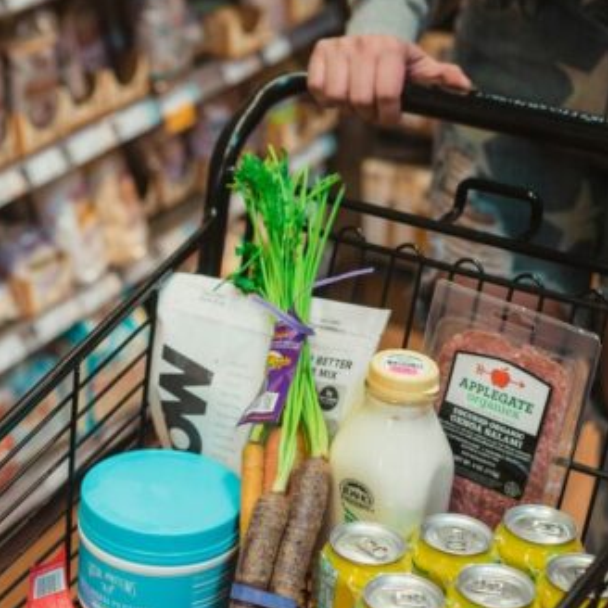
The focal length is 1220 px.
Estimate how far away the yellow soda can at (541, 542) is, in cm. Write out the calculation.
Endpoints: (495, 540), (580, 540)
Actual size: about 7.5 cm
Apparent size = 580 - 495 = 85 px
Depth = focal length * actual size / apparent size = 1220 * 7.5 / 85 = 107.6 cm
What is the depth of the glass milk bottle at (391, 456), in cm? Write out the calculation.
Endpoints: (406, 349), (406, 541)
Actual size: about 17.3 cm
Apparent size = 541 - 349 = 192 px
Depth = focal length * actual size / apparent size = 1220 * 17.3 / 192 = 109.9 cm
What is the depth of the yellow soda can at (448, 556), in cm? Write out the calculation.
Endpoints: (412, 551), (494, 551)
Actual size: about 7.1 cm
Apparent size = 494 - 412 = 82 px
Depth = focal length * actual size / apparent size = 1220 * 7.1 / 82 = 105.6 cm
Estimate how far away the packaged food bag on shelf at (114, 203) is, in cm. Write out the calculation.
Endpoints: (105, 156), (134, 264)
Actual size: about 25.4 cm
Apparent size = sqrt((134 - 105)^2 + (264 - 156)^2) = 112 px
Depth = focal length * actual size / apparent size = 1220 * 25.4 / 112 = 276.7 cm
